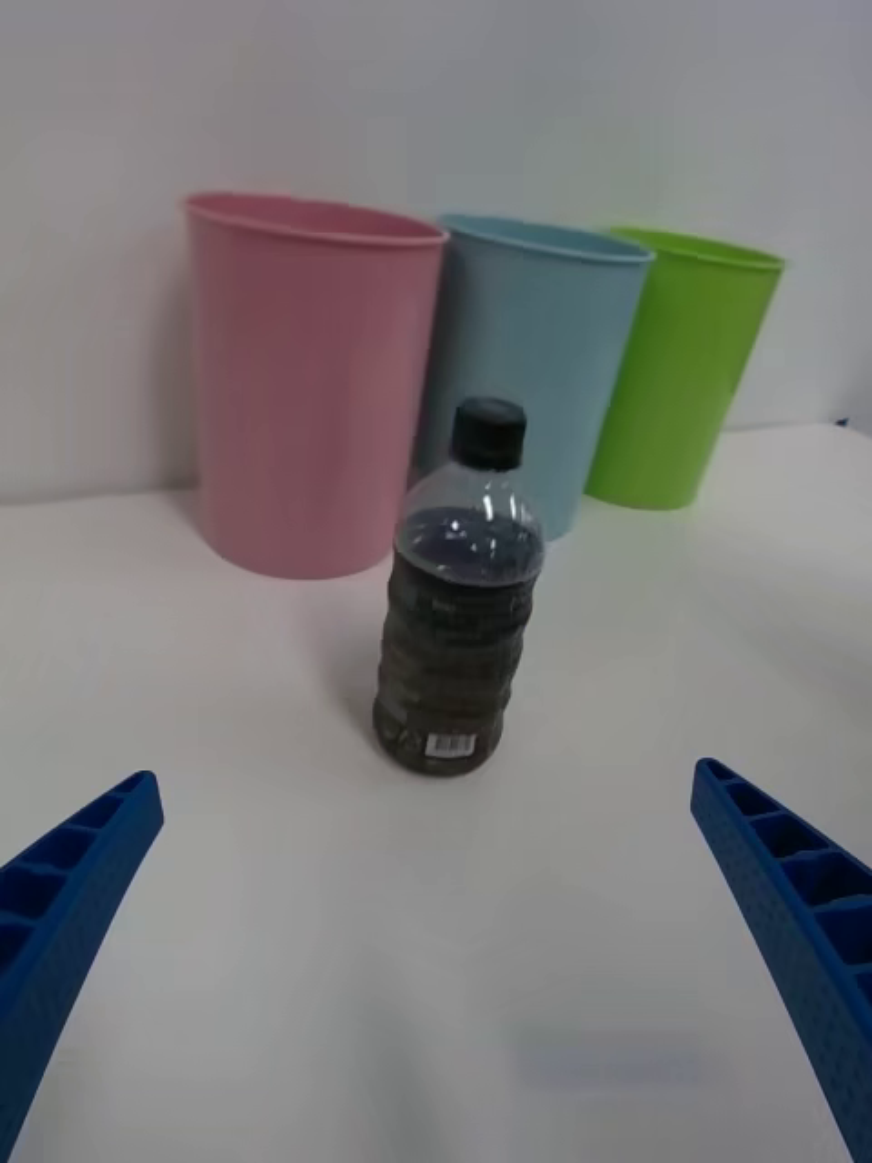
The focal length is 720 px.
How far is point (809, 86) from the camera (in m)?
0.681
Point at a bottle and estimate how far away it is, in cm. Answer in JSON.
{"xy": [467, 564], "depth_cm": 29.8}
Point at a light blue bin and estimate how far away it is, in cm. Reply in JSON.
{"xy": [554, 324], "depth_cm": 49.2}
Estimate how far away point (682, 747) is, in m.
0.401
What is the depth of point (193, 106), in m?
0.458
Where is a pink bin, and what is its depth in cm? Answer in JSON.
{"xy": [313, 353], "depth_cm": 41.8}
